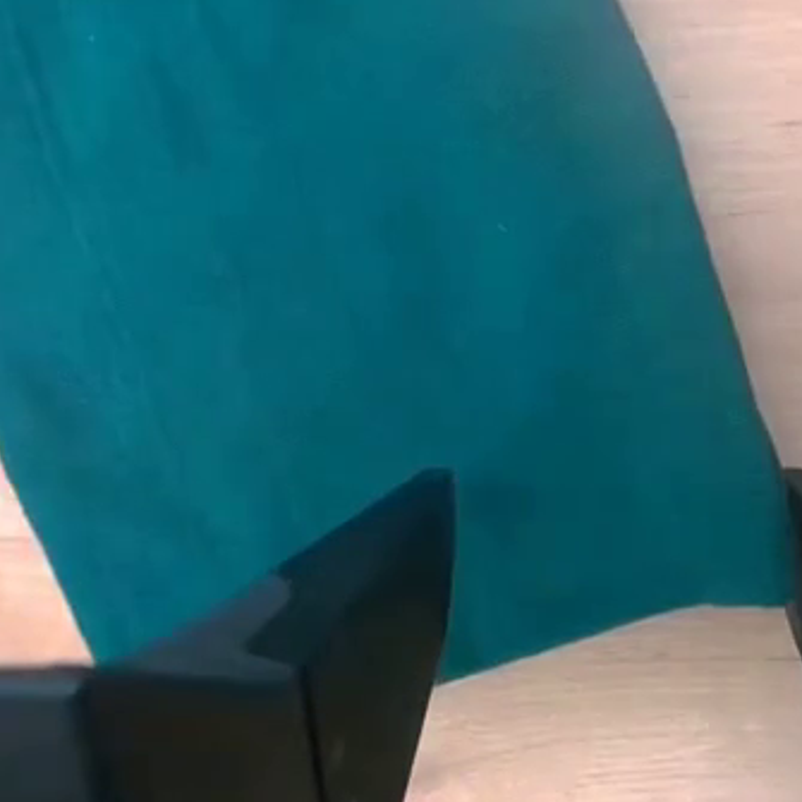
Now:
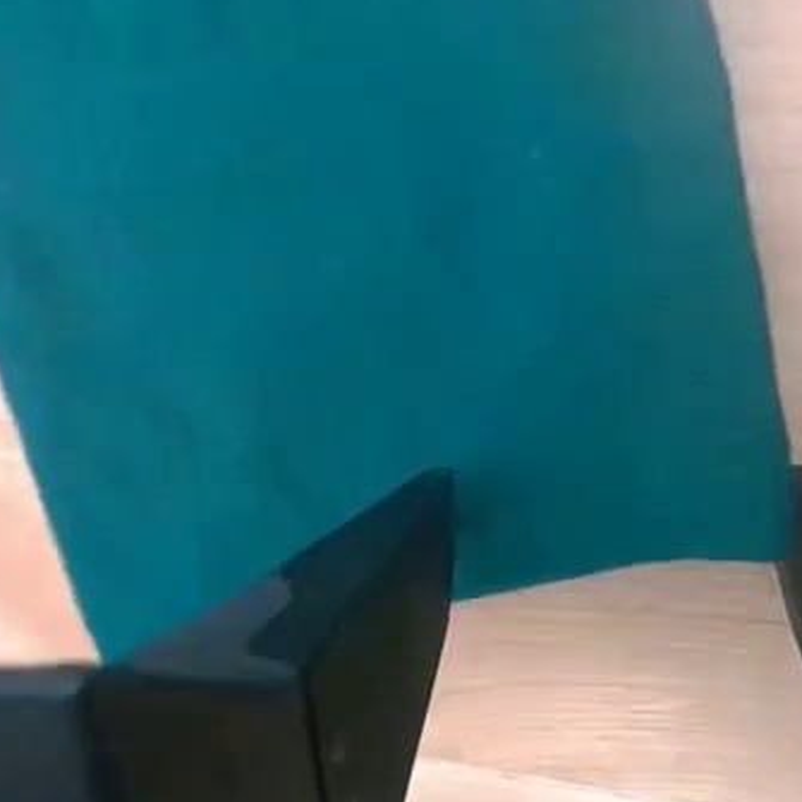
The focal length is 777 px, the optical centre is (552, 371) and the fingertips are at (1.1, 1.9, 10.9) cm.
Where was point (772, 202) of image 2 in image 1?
[730, 246]
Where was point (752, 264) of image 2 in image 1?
[718, 295]
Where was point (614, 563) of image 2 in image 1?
[619, 622]
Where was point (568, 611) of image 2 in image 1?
[583, 668]
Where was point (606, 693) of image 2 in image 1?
[628, 745]
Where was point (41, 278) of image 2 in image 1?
[51, 404]
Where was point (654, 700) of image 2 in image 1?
[676, 748]
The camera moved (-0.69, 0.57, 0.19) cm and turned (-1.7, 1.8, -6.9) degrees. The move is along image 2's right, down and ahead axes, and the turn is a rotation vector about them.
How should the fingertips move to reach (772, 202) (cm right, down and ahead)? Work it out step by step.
Match in image 1: (730, 246)
Lens distortion: small
With the camera's turn undone = (730, 246) rotated by (1.7, -1.8, 6.9) degrees = (720, 244)
Parallax in x = 720 - 772 = -52 px
Pixels from centre = 720 - 552 = 168 px
Depth = (focal length × move right - pixels from centre × move ahead) / parallax = (777 × (-0.69) - 168 × 0.19) / (-52) = (-536.13 - 31.92) / (-52) = -568.05 / (-52) = 10.9 cm
Right of the camera = (x - centre x) × depth / focal length = (772 - 552) × 10.9 / 777 = 3.1 cm
Down from the camera = (y - centre y) × depth / focal length = (202 - 371) × 10.9 / 777 = -2.4 cm
Offset = (right, down, depth) - fingertips = (3.1, -2.4, 10.9) - (1.1, 1.9, 10.9) = (2.0, -4.3, 0.0) cm
Would the fingertips close on that exact spot? no
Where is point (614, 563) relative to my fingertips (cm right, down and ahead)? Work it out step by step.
Match in image 1: (619, 622)
Lens distortion: small
With the camera's turn undone = (619, 622) rotated by (1.7, -1.8, 6.9) degrees = (565, 601)
Parallax in x = 565 - 614 = -49 px
Pixels from centre = 565 - 552 = 13 px
Depth = (focal length × move right - pixels from centre × move ahead) / parallax = (777 × (-0.69) - 13 × 0.19) / (-49) = (-536.13 - 2.47) / (-49) = -538.6 / (-49) = 11.0 cm
Right of the camera = (x - centre x) × depth / focal length = (614 - 552) × 11.0 / 777 = 0.9 cm
Down from the camera = (y - centre y) × depth / focal length = (563 - 371) × 11.0 / 777 = 2.7 cm
Offset = (right, down, depth) - fingertips = (0.9, 2.7, 11.0) - (1.1, 1.9, 10.9) = (-0.2, 0.8, 0.1) cm
Would the fingertips close on that exact spot? yes
